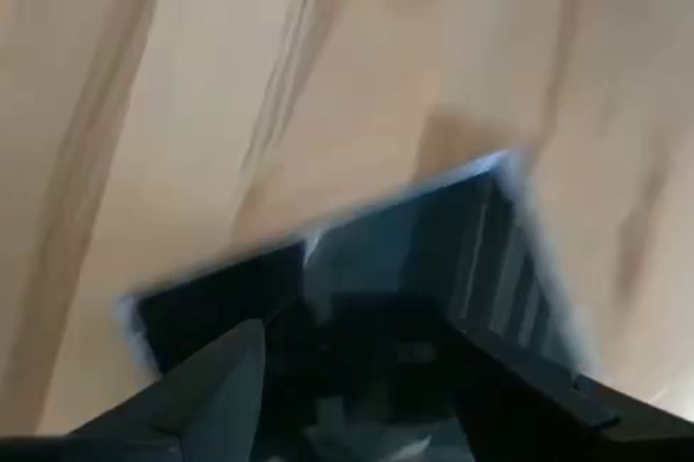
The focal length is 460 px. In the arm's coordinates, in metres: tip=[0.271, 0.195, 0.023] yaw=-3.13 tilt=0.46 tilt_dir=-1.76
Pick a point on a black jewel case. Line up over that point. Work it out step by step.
Black jewel case: at (423, 270)
Where the gripper would land: (337, 327)
Error right in the picture ~ 0.027 m
Error up in the picture ~ 0.018 m
Picture right, in the arm's axes = (cos(yaw), sin(yaw)) = (cos(-3.13), sin(-3.13)) = (-1.000, -0.012)
Picture up, in the arm's axes = (-sin(yaw), cos(yaw)) = (0.012, -1.000)
Move = error right * picture right + error up * picture up = 0.027 * (-1.000, -0.012) + 0.018 * (0.012, -1.000) = (-0.027, -0.018) m
Target = tip + move = (0.271, 0.195) + (-0.027, -0.018) = (0.244, 0.177) m
Distance to move = sqrt((-0.027)**2 + (-0.018)**2) = 0.032 m
Lined up before moving (within 0.02 m)? 0.032 >= 0.02, so no
